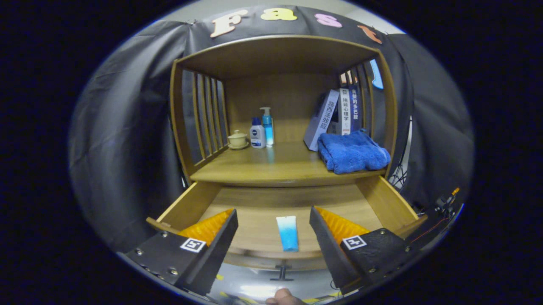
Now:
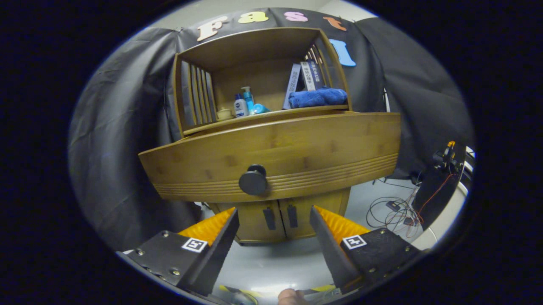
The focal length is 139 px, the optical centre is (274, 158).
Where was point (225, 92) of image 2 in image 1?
[240, 108]
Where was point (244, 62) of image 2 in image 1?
[266, 73]
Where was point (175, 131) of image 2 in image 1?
hidden
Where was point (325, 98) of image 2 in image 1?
[367, 165]
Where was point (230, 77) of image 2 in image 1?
[247, 90]
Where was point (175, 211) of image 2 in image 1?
hidden
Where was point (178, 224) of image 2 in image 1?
hidden
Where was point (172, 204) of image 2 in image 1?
hidden
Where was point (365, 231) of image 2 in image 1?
on the gripper
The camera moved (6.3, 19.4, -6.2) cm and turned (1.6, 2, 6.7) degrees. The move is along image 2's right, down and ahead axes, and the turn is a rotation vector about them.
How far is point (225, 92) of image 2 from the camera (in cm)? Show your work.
In image 1: (240, 108)
Lens distortion: too large to triangulate
Estimated depth ≈ 64.2 cm
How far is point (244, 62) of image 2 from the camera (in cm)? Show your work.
In image 1: (266, 73)
Lens distortion: too large to triangulate
Estimated depth ≈ 56.1 cm
